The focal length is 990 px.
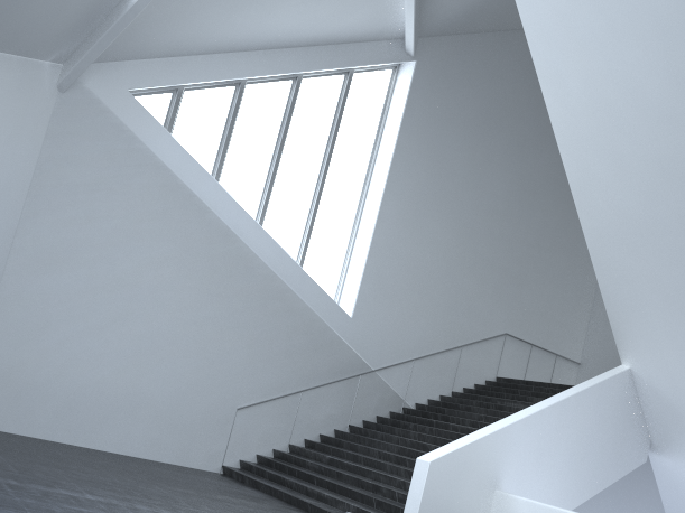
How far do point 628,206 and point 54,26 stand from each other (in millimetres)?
8803

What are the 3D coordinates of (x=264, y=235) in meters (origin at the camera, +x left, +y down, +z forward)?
(1.53, -0.40, 19.37)

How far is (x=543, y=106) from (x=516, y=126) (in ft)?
3.91

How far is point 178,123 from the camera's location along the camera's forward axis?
18.7 metres

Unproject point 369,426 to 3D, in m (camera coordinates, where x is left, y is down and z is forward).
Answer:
(-0.57, 3.63, 21.12)

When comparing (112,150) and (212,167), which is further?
(212,167)

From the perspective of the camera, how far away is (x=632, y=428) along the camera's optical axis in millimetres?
17998

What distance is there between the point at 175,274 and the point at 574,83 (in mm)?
7985

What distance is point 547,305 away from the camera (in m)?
25.7

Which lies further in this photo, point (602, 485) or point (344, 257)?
point (344, 257)

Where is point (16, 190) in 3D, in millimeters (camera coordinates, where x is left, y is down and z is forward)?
(5135, -1030, 15679)

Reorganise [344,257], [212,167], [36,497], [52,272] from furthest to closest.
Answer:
[344,257] > [212,167] > [52,272] > [36,497]

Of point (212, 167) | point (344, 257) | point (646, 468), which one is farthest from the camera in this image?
point (646, 468)

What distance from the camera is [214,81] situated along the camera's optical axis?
1848cm

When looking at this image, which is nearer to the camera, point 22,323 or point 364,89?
point 22,323

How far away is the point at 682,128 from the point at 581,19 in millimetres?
1926

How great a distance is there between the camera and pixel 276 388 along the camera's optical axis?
19.7 meters

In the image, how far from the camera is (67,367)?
1669 centimetres

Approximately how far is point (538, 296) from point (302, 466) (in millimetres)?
9437

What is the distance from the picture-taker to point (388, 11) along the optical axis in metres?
20.0

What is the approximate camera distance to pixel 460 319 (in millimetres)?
23383

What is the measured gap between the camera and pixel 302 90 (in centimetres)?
2065

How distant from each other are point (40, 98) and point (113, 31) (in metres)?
1.62
